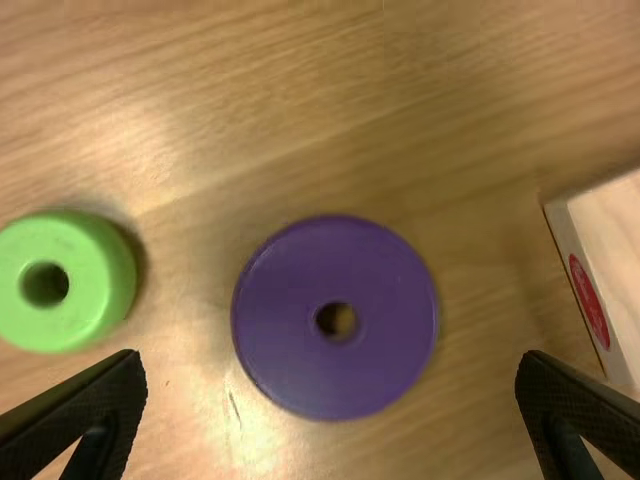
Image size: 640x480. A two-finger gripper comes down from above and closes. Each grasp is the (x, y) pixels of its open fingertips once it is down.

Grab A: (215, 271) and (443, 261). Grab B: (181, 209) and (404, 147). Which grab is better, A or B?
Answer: A

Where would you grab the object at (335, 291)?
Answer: [[222, 343], [441, 278]]

